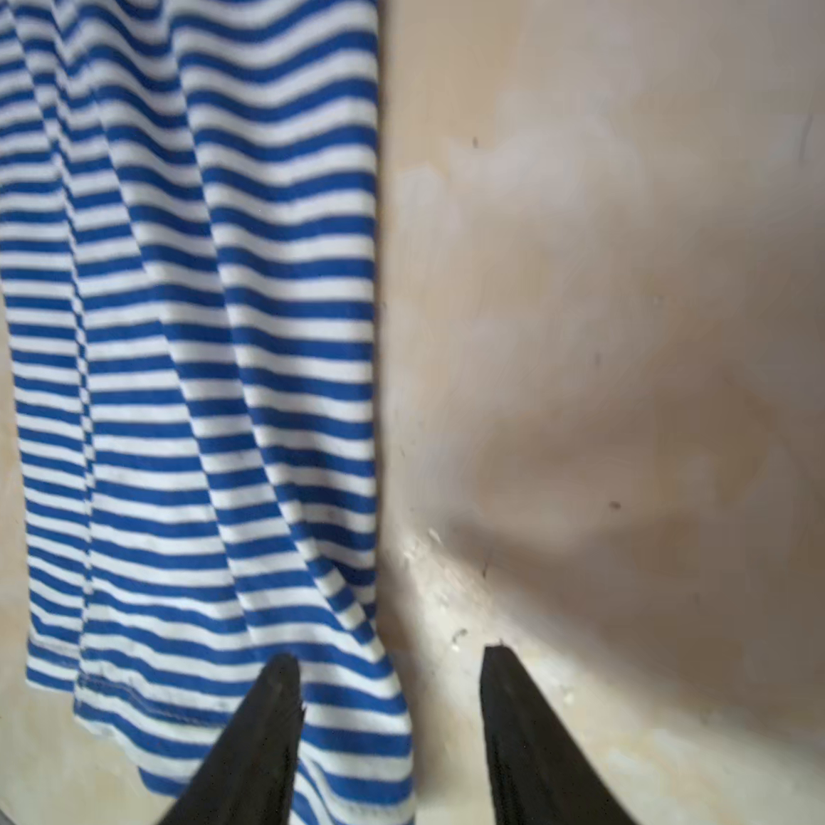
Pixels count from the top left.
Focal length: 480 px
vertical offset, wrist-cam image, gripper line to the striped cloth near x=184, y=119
Shift 0.097 meters up to line up.
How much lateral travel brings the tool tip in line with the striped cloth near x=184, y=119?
Just about 0.055 meters to the left.
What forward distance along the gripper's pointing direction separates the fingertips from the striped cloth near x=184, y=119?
Still 0.093 meters.
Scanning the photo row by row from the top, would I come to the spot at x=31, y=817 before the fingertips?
No.
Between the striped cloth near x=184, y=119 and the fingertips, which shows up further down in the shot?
The fingertips are further down in the shot.
